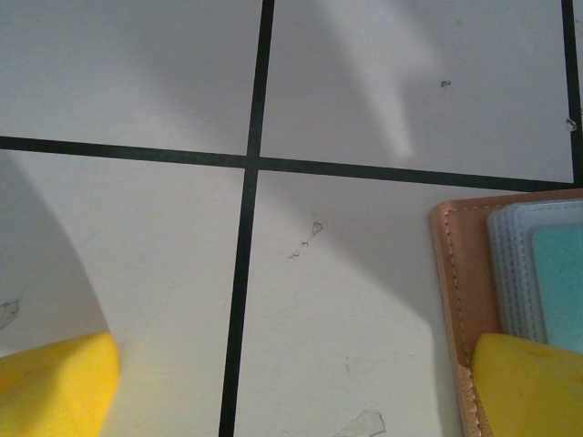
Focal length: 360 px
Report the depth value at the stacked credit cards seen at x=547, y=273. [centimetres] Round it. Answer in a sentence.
The stacked credit cards seen at x=547, y=273 has a depth from the camera of 9 cm.

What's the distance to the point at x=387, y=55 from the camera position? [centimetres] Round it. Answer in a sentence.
The point at x=387, y=55 has a depth from the camera of 11 cm.

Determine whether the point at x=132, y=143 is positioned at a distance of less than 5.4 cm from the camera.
No

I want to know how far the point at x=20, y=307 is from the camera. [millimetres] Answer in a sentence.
Measured from the camera, the point at x=20, y=307 is 97 mm away.

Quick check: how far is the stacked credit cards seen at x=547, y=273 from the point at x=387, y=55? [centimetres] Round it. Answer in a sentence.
The estimated distance from the point at x=387, y=55 to the stacked credit cards seen at x=547, y=273 is 8 cm.

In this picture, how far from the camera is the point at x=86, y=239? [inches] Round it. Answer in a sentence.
The point at x=86, y=239 has a depth from the camera of 4 in.

